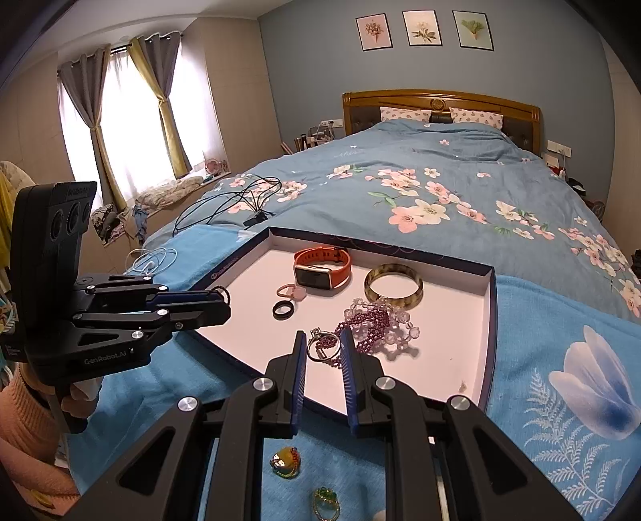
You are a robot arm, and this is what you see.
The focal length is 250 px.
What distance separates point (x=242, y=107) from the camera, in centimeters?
205.8cm.
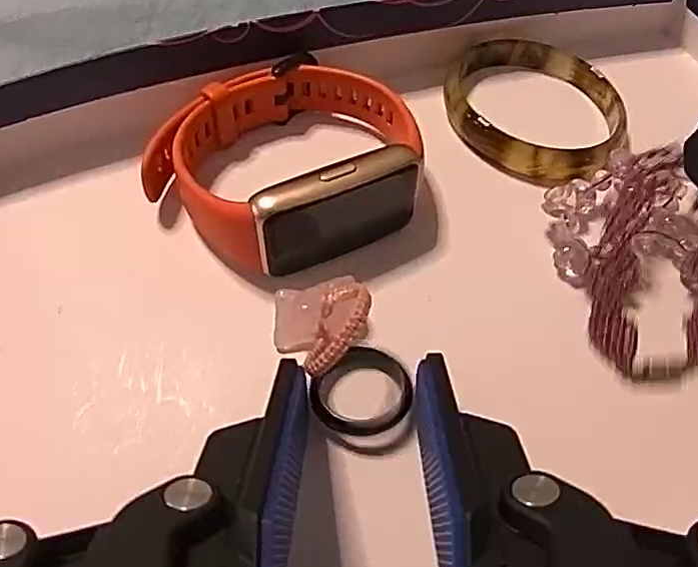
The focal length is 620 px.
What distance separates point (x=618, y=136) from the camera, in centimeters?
17.6cm.
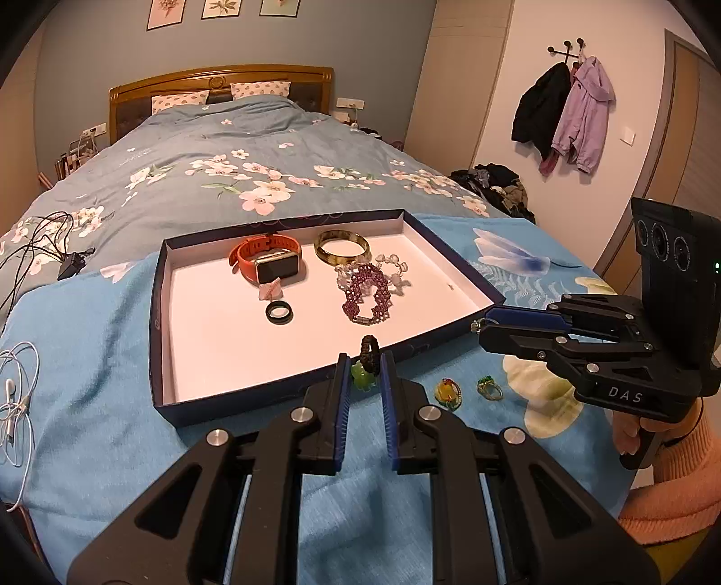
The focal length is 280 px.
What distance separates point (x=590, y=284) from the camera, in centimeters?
38.5cm.
